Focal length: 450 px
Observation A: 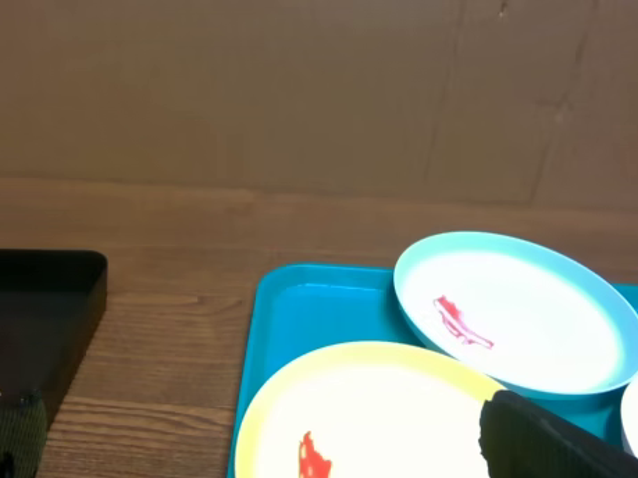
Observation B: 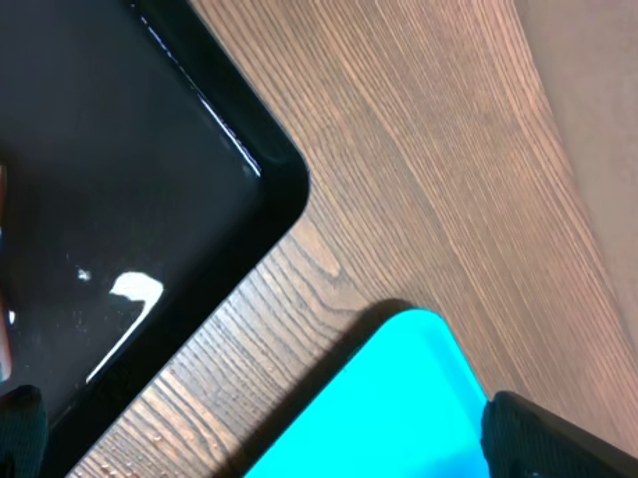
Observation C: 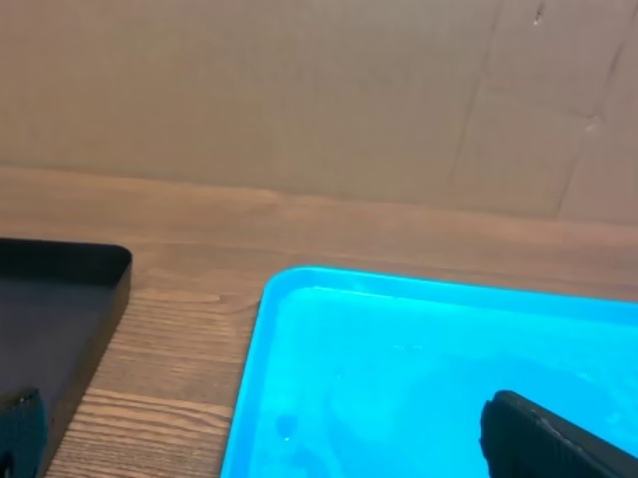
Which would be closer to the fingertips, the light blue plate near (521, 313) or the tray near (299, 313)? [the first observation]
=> The tray
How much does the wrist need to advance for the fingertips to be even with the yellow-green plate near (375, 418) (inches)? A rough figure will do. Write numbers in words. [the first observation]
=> Six inches
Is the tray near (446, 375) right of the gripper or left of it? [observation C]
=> Right
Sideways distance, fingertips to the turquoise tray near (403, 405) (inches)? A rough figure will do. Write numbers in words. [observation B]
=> Right by four inches
